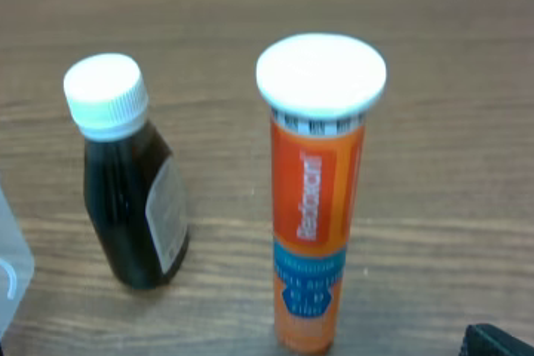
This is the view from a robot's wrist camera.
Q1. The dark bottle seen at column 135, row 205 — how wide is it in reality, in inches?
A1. 1.5

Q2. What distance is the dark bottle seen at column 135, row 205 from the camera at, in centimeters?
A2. 20.3

